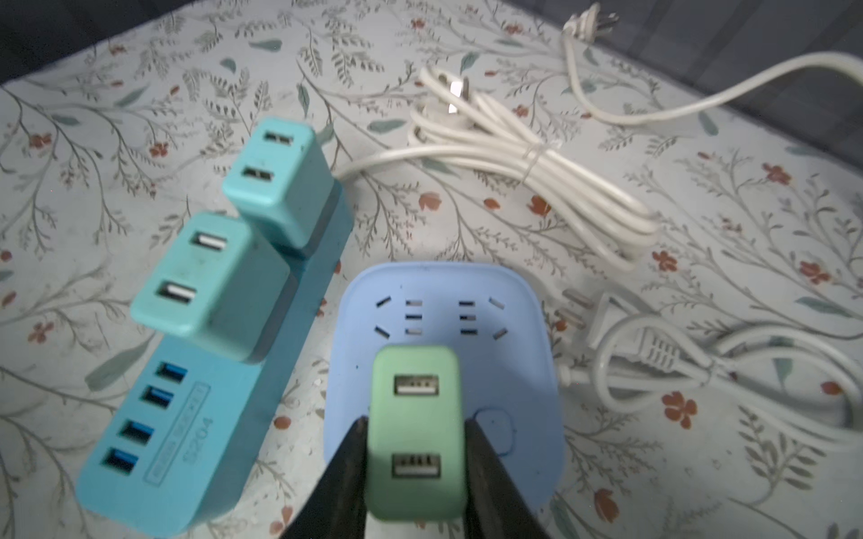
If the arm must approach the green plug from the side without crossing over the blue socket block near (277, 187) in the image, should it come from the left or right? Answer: right
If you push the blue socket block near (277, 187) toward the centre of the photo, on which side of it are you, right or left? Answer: left
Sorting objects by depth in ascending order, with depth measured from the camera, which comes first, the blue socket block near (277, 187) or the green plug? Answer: the green plug
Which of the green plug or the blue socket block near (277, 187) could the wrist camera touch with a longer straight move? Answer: the blue socket block
